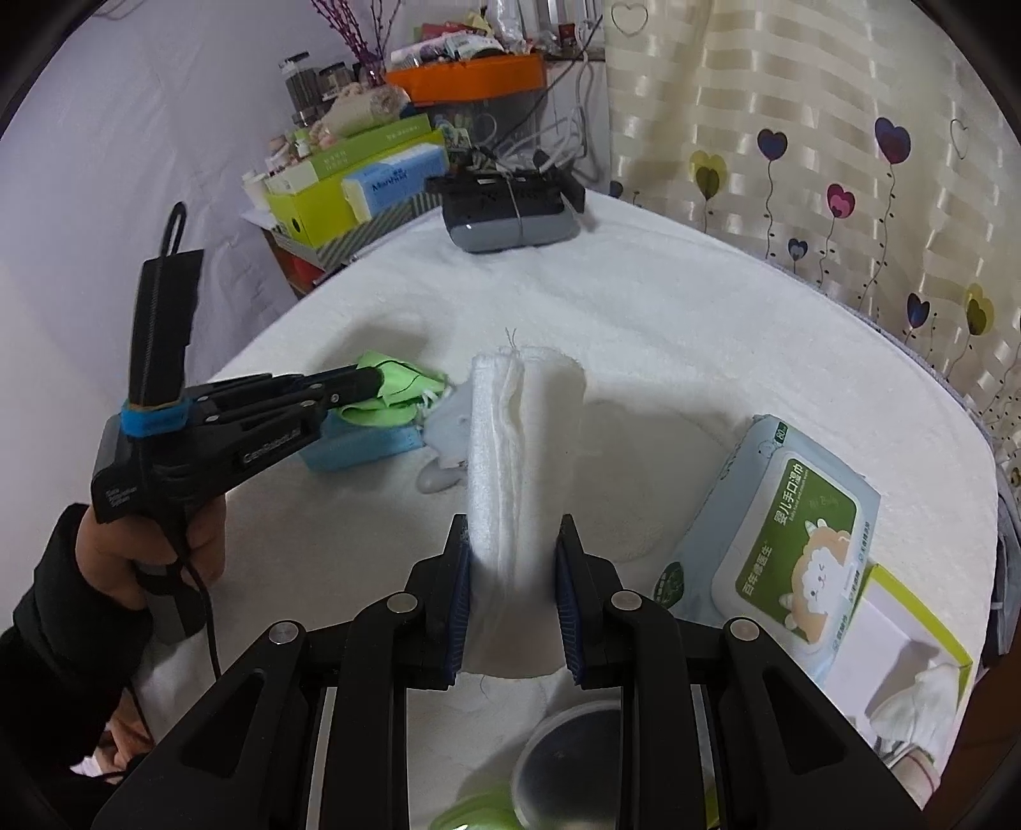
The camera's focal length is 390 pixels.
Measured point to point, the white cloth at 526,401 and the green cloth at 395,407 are 14.7 centimeters apart.
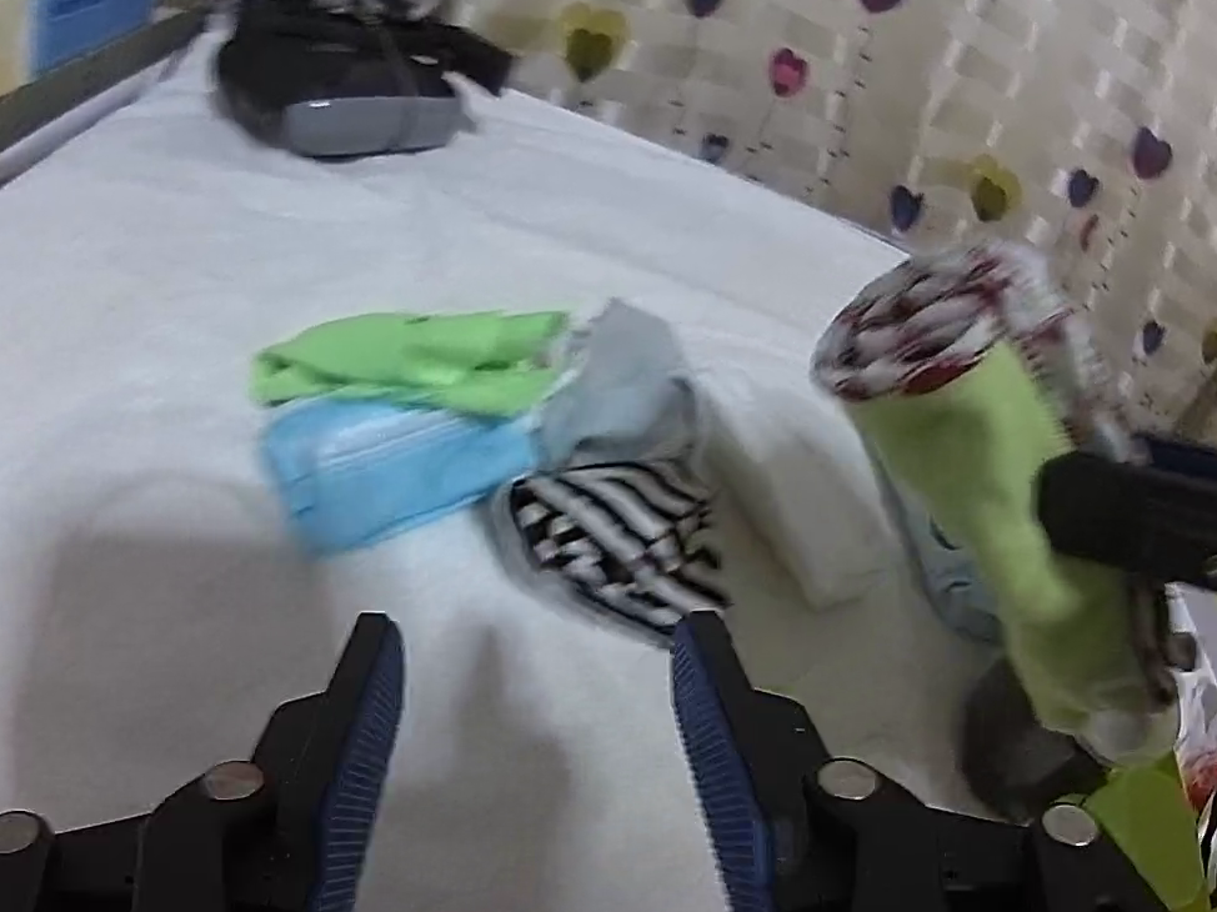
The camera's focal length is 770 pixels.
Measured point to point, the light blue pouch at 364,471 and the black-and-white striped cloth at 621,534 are 7.3 centimeters apart.
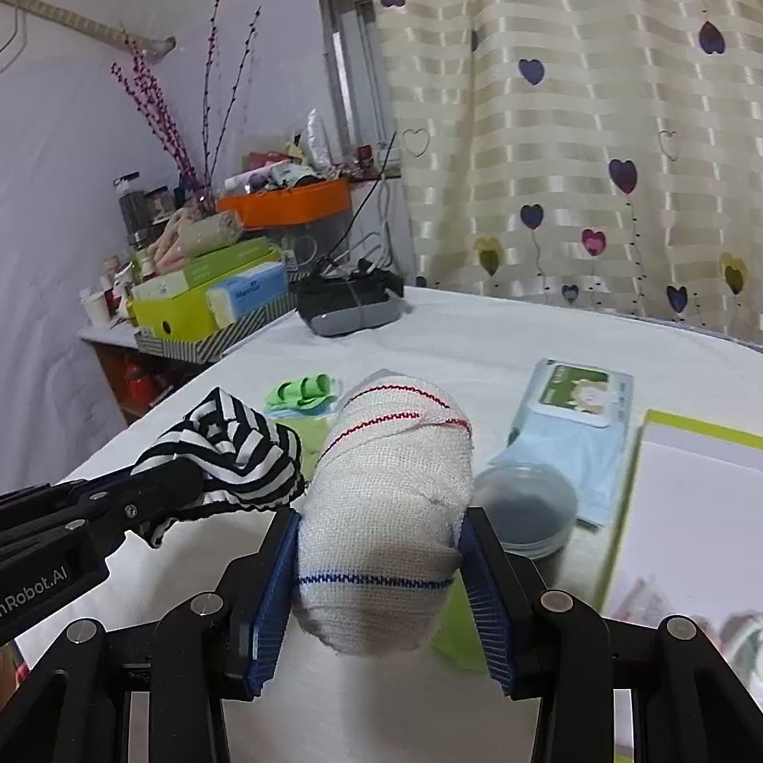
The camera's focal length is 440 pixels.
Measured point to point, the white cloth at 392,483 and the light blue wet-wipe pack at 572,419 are 21.3 centimeters apart.
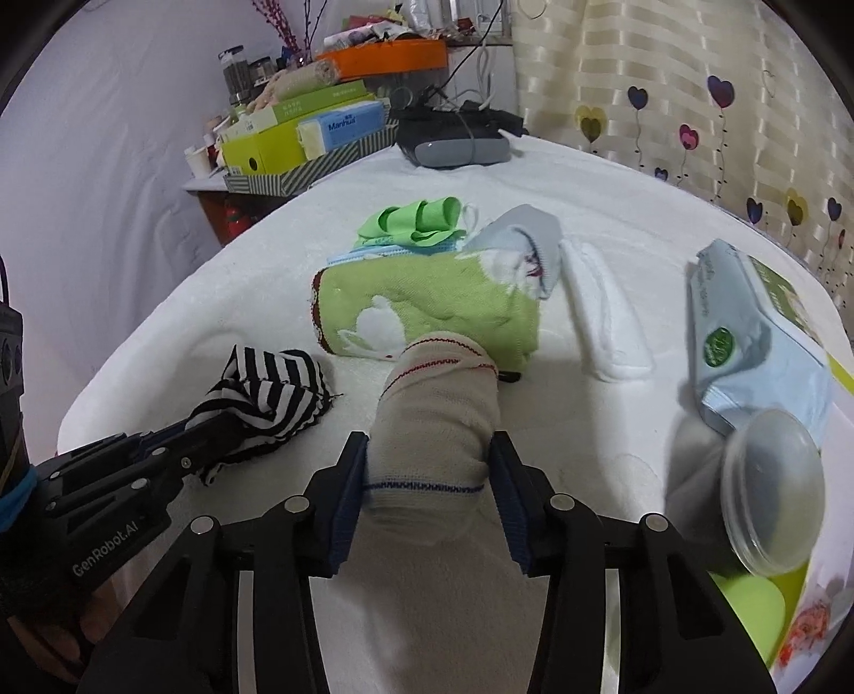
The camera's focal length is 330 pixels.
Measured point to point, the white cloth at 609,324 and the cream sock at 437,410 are 11.3 centimeters apart.
